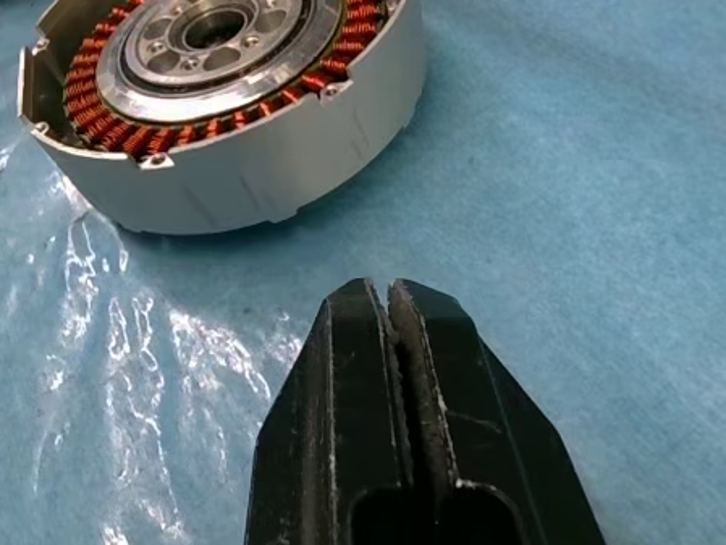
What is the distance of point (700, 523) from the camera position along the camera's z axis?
0.309ft

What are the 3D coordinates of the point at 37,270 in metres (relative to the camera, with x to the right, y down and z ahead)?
(-0.076, 0.000, 0.143)

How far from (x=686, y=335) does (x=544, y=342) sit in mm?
22

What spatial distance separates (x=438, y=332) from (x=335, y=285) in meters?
0.049

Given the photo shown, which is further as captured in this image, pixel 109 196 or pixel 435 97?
pixel 435 97

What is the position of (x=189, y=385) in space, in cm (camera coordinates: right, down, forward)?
(-3.3, 2.2, 11.9)

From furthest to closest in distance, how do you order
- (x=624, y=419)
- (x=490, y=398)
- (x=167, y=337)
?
(x=167, y=337), (x=624, y=419), (x=490, y=398)

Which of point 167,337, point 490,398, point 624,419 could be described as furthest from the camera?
point 167,337

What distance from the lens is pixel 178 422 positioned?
0.377 feet

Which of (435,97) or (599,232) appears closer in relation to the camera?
(599,232)

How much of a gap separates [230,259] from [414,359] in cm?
6.8

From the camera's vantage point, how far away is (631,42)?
0.482 ft

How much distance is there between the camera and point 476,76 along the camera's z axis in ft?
0.493

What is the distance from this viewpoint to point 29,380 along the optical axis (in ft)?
0.409

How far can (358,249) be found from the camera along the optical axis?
0.422ft

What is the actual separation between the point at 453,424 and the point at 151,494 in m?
0.066

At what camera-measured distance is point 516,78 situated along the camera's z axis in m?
0.147

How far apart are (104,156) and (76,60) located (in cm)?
5.4

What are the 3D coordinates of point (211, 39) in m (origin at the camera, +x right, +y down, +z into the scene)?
(-0.036, -0.055, 0.147)

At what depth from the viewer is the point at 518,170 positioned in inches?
5.21

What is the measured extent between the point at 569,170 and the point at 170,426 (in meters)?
0.092

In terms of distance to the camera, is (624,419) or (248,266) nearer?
(624,419)

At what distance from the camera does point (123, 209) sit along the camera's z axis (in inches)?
4.96
